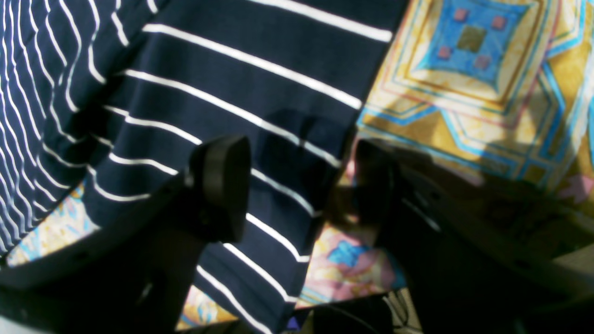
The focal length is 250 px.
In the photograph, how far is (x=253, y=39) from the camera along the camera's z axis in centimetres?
11.8

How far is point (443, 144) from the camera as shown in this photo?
0.100 metres

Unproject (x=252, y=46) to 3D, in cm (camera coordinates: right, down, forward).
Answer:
(-2.1, -5.7, 11.9)

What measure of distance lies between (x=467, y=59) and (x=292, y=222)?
0.100 metres

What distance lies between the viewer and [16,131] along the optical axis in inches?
8.22

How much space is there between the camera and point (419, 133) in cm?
10.2

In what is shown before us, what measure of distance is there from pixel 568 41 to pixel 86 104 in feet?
0.710

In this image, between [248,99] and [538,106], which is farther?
[248,99]

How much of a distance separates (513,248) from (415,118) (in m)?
0.059

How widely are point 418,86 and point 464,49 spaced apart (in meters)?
0.019

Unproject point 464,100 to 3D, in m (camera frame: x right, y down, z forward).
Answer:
(0.062, -0.025, 0.094)

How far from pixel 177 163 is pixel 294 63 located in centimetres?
8.2

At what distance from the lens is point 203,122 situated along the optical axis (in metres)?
0.125

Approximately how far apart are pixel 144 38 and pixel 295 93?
88mm

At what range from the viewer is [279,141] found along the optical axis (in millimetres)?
123

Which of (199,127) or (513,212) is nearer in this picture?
(513,212)

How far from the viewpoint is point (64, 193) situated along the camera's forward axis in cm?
20.3

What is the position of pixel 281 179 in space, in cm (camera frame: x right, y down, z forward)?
(-0.8, 0.6, 12.6)

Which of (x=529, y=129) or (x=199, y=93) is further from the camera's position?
(x=199, y=93)

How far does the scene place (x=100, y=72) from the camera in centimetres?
13.7

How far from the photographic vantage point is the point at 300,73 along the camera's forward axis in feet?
0.370
